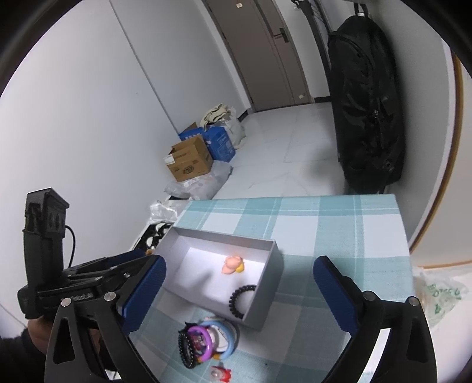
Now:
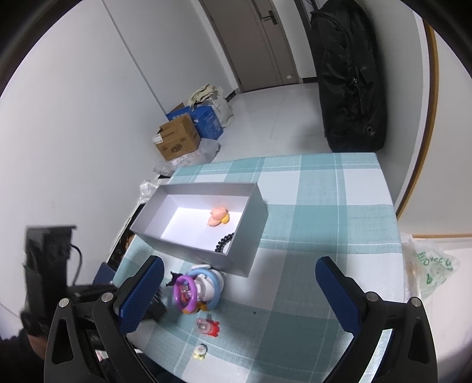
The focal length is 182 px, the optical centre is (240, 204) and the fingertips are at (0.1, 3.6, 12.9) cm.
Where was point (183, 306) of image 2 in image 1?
[197, 355]
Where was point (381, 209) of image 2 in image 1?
[398, 262]
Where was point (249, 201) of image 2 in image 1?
[268, 261]
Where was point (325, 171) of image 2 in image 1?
[344, 218]
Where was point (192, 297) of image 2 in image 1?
[205, 347]
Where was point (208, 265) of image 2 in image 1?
[222, 318]
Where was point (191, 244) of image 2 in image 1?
[204, 296]
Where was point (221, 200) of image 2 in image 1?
[237, 249]
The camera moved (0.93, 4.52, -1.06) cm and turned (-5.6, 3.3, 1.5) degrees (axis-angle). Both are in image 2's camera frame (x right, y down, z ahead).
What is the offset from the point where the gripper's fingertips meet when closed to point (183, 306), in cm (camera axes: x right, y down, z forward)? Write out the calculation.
Match in image 1: (197, 355)
Lens distortion: too large to triangulate
Depth by eye ≈ 17.2 cm
Right of the camera ≈ -6.3 cm
Down from the camera ≈ 11.3 cm
Offset = (right, down, depth) - fingertips = (-6.3, 11.3, 17.2) - (0.1, 3.6, 12.9) = (-6.4, 7.7, 4.3) cm
Between the fingers? no
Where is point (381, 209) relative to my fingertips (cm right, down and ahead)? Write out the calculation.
Match in image 1: (398, 262)
Lens distortion: too large to triangulate
Depth by eye ≈ 18.5 cm
Right of the camera ≈ 18.4 cm
Down from the camera ≈ 0.7 cm
Offset = (right, down, depth) - fingertips = (18.4, 0.7, 18.5) - (0.1, 3.6, 12.9) = (18.3, -2.9, 5.6) cm
Between the fingers? no
